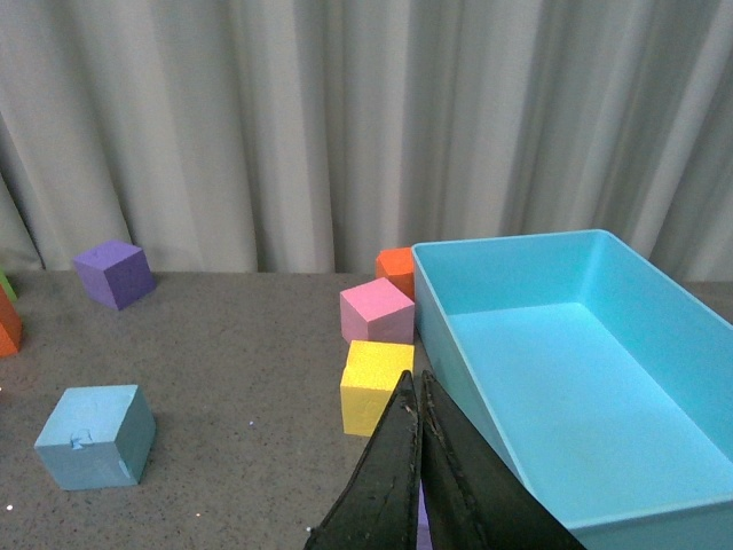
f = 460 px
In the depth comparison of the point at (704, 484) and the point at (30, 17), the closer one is the point at (704, 484).
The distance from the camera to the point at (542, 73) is 0.541 meters.
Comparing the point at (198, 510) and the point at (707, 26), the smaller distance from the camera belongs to the point at (198, 510).
